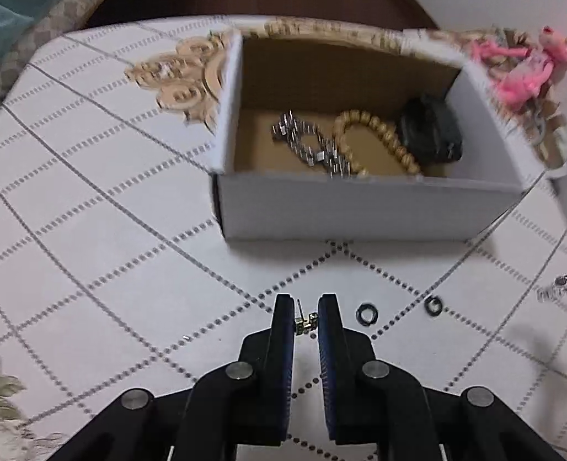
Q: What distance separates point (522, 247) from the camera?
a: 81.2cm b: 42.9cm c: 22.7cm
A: c
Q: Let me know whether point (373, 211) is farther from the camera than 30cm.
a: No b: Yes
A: a
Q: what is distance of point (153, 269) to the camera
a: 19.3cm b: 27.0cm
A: a
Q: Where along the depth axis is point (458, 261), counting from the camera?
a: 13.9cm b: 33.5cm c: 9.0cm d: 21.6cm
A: d
